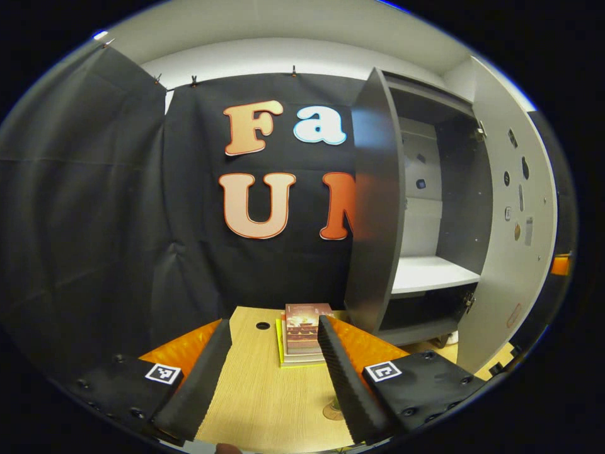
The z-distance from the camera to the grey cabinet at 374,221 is 21.0 in.
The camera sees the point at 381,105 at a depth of 15.7 in.
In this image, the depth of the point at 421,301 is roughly 26.0 in.
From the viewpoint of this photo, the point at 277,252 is 34.1 in away.
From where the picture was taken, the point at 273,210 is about 33.1 in away.
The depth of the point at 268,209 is 33.1 in.
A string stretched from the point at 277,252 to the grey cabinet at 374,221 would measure 18.8 in.
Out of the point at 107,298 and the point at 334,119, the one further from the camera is the point at 334,119.
